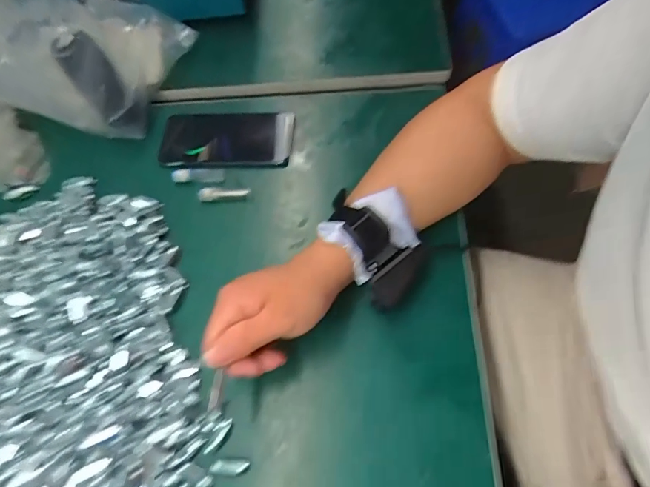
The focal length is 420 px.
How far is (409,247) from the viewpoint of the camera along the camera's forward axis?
375 millimetres

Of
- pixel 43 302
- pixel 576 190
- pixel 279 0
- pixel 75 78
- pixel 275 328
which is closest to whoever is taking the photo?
pixel 275 328

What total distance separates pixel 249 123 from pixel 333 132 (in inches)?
4.02

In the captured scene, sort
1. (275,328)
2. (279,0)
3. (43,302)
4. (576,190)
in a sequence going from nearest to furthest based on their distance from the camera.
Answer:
(275,328), (43,302), (576,190), (279,0)

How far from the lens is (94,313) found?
0.38 m

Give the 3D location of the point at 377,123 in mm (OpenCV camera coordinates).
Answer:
(61, -139, 490)

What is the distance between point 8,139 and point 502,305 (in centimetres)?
61.3

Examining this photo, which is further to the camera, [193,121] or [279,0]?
[279,0]

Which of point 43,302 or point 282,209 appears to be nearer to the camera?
point 43,302

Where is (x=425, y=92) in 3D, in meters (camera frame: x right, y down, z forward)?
(0.120, -0.182, 0.507)

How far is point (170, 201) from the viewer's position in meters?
0.47

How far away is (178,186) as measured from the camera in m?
0.48

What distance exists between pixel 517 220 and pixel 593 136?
0.21 m

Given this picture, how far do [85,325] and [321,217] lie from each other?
0.24 meters

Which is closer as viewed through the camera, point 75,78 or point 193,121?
point 75,78

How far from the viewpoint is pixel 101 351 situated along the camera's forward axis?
0.37 metres

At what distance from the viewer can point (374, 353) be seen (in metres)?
0.37

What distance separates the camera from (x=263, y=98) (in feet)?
1.73

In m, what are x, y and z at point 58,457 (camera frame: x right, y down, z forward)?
(-0.212, 0.171, 0.335)

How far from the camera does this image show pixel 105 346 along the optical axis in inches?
14.54

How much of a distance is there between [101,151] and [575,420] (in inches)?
24.48

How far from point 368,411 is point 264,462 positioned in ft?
0.31

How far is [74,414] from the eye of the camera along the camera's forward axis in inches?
13.53
